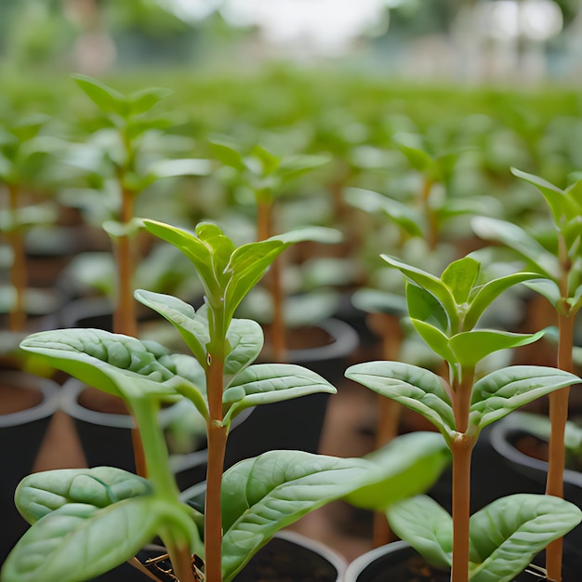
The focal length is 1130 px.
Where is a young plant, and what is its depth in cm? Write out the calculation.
Location: (128, 173)
Edges: (128, 95), (128, 335)
Apparent span = 335 - 95 = 240 px
Physical span: about 14.4 cm
Depth = focal length * physical span / apparent span = 1130 * 14.4 / 240 = 67.8 cm
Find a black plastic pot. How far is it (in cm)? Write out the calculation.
Location: (407, 567)
Edges: (350, 565), (543, 575)
Apparent span = sqrt((543 - 350)^2 + (575 - 565)^2) = 193 px
Physical span: about 8.6 cm
Depth = focal length * physical span / apparent span = 1130 * 8.6 / 193 = 50.4 cm
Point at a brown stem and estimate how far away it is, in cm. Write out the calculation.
Location: (559, 438)
Edges: (553, 579), (564, 313)
Apparent span = sqrt((564 - 553)^2 + (579 - 313)^2) = 266 px
Physical span: about 11.8 cm
Depth = focal length * physical span / apparent span = 1130 * 11.8 / 266 = 50.1 cm
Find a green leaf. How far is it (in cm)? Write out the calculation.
Location: (106, 361)
Edges: (26, 338), (182, 381)
Apparent span = sqrt((182 - 26)^2 + (381 - 338)^2) = 162 px
Physical span: about 6.4 cm
Depth = focal length * physical span / apparent span = 1130 * 6.4 / 162 = 44.6 cm
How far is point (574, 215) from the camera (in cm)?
51.3
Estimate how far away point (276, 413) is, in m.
0.724
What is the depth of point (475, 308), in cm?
46.2
